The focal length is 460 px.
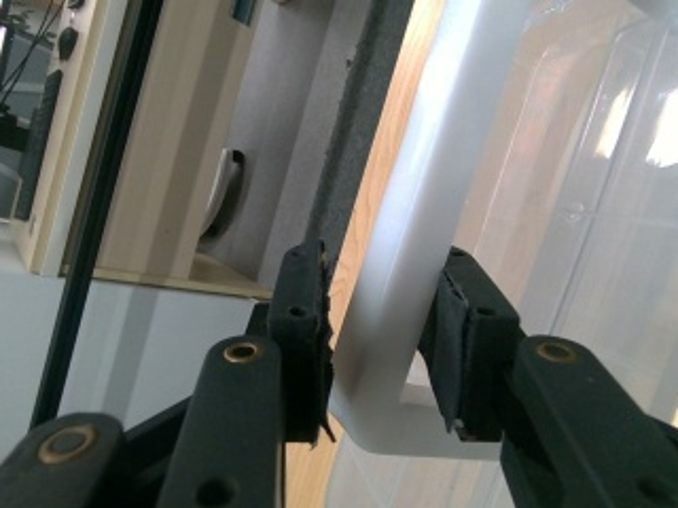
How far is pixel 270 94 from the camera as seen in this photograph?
1782 mm

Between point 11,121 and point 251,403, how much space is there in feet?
5.97

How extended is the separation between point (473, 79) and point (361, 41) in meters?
1.48

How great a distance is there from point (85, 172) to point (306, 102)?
30.55 inches

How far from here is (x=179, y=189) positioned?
4.214ft

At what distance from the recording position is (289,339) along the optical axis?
0.08 m

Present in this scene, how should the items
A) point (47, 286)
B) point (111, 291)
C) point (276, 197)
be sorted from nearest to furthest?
1. point (47, 286)
2. point (111, 291)
3. point (276, 197)

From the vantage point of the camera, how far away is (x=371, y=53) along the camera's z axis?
4.547ft

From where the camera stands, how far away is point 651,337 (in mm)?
187

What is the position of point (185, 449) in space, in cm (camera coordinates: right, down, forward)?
(-1.8, 2.3, 5.4)

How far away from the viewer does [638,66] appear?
8.97 inches

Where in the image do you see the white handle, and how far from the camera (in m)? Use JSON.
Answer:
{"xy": [407, 231], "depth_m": 0.091}

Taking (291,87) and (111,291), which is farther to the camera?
(291,87)

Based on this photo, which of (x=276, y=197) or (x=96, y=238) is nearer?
(x=96, y=238)

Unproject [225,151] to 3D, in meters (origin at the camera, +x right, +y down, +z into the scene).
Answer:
(-0.450, -0.407, 1.802)

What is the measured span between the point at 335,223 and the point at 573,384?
132.3 centimetres

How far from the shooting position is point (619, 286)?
0.20 m

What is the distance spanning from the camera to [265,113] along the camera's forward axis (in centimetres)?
177.7
